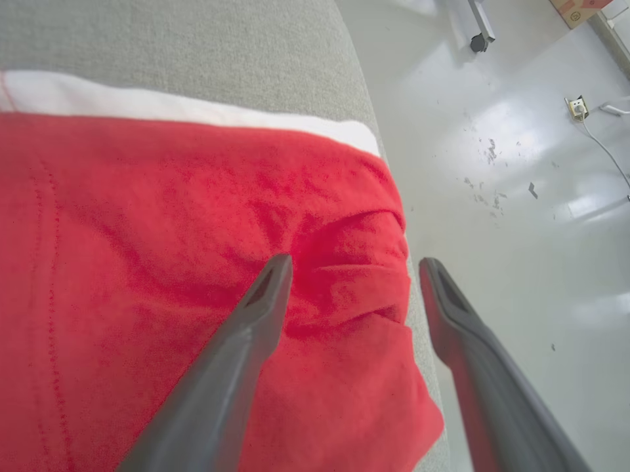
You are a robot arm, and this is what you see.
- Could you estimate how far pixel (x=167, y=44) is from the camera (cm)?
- Approximately 19.1 cm.
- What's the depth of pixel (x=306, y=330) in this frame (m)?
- Estimated at 0.124 m.
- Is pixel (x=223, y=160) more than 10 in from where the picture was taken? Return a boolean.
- False
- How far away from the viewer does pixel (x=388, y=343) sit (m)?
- It's about 0.117 m away.
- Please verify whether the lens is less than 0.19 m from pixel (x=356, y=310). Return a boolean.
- True
